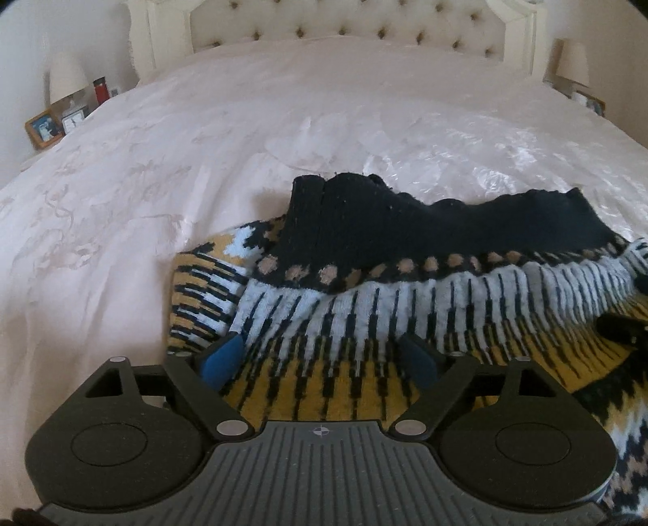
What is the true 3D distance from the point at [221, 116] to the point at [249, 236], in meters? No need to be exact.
0.31 meters
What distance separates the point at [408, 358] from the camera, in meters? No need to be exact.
0.12 meters
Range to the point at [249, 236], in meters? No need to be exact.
0.19 meters
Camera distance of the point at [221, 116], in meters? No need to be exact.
0.39 meters
